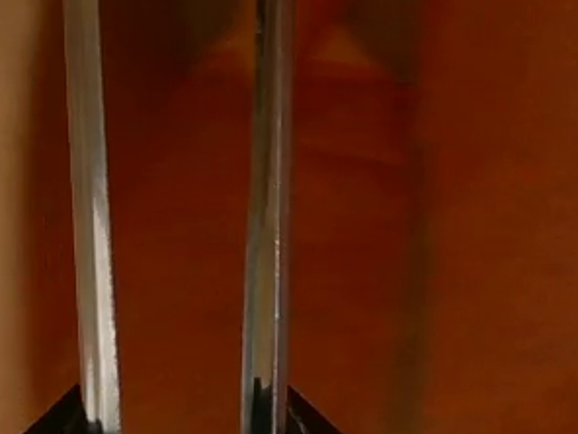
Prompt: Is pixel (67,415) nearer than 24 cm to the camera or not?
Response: yes

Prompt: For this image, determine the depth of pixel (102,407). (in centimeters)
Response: 12 cm

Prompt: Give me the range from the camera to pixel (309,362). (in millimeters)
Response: 213 mm

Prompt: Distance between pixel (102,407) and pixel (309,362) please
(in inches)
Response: 4 in

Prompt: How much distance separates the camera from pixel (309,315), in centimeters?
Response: 22 cm

